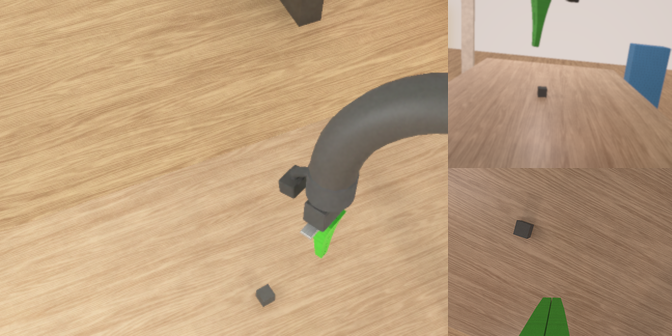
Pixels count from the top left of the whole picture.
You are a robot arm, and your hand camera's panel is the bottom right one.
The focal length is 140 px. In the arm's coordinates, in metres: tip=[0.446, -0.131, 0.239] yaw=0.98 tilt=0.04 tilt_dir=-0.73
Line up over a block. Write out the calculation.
Block: at (523, 229)
Going straight down, the gripper lands at: (559, 258)
Error right in the picture ≈ -0.057 m
Error up in the picture ≈ 0.056 m
Picture right, in the arm's axes = (cos(yaw), sin(yaw)) = (cos(0.98), sin(0.98)) = (0.557, 0.830)
Picture up, in the arm's axes = (-sin(yaw), cos(yaw)) = (-0.830, 0.557)
Move = error right × picture right + error up × picture up = -0.057 × (0.557, 0.830) + 0.056 × (-0.830, 0.557) = (-0.078, -0.016) m
Target = tip + move = (0.446, -0.131) + (-0.078, -0.016) = (0.368, -0.147) m
Length of the move = √((-0.078)² + (-0.016)²) = 0.080 m
Lined up before moving (within 0.02 m)? 0.080 ≥ 0.02, so no
